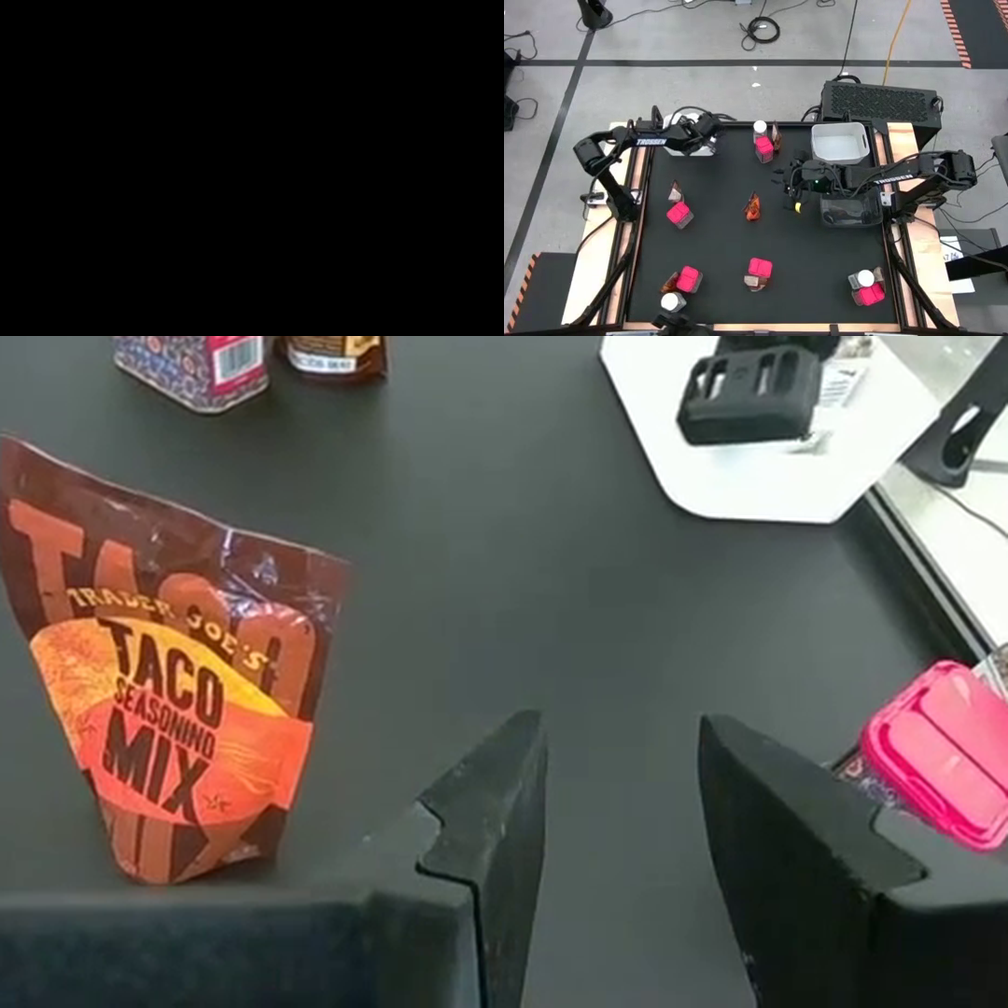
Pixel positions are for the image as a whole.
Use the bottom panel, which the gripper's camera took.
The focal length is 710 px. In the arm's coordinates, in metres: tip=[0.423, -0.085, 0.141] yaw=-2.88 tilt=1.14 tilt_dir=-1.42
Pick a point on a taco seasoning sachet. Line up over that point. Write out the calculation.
Taco seasoning sachet: pixel (165, 692)
Spot straight below the gripper: (483, 1005)
Offset right in the image ≈ -0.094 m
Offset up in the image ≈ 0.046 m
Image right, in the arm's axes = (cos(yaw), sin(yaw)) = (cos(-2.88), sin(-2.88)) = (-0.966, -0.259)
Image up, in the arm's axes = (-sin(yaw), cos(yaw)) = (0.259, -0.966)
Move = offset right * image right + offset up * image up = -0.094 * (-0.966, -0.259) + 0.046 * (0.259, -0.966) = (0.103, -0.020) m
Target = tip + move = (0.423, -0.085) + (0.103, -0.020) = (0.526, -0.105) m
Length of the move = sqrt(0.103^2 + (-0.020)^2) = 0.105 m
Lined up before moving (within 0.02 m)? 0.105 >= 0.02, so no
